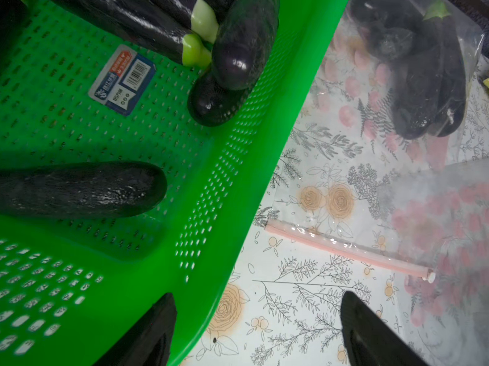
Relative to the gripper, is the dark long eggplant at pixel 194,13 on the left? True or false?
true
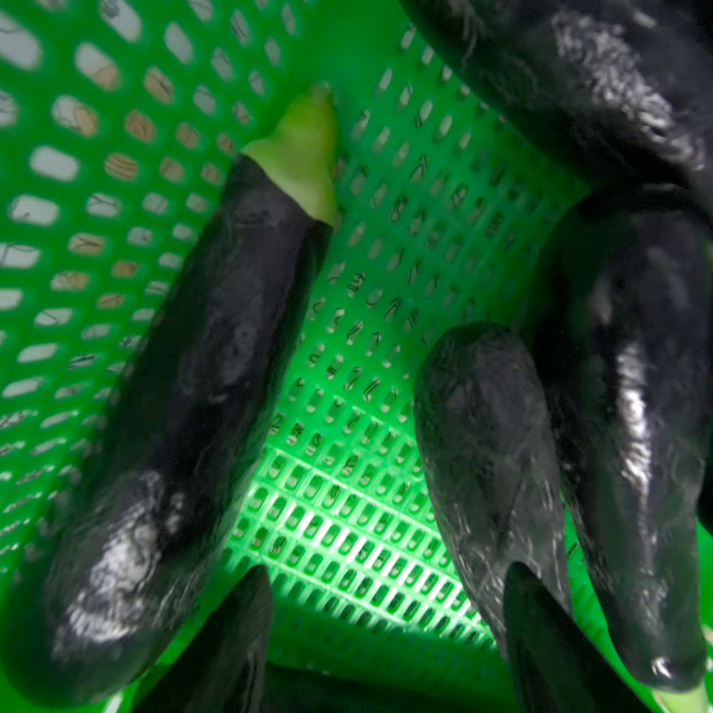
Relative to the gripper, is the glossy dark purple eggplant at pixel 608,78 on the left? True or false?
false
